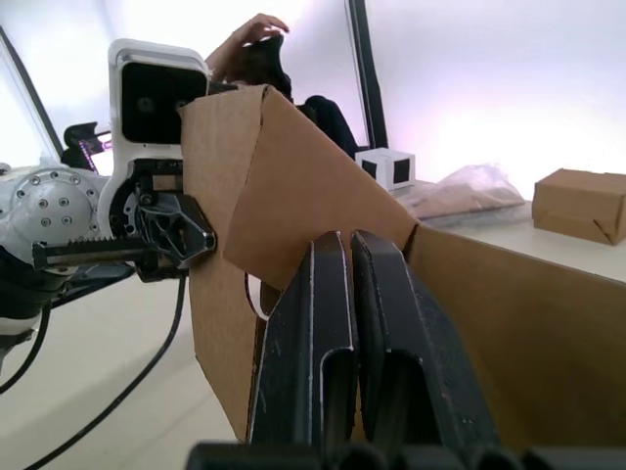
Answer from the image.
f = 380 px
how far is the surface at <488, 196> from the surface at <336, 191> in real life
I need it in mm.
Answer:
540 mm or so.
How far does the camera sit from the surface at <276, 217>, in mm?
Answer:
It's 99 mm away.
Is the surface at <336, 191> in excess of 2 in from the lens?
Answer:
Yes.
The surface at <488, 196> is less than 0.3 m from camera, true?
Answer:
No.
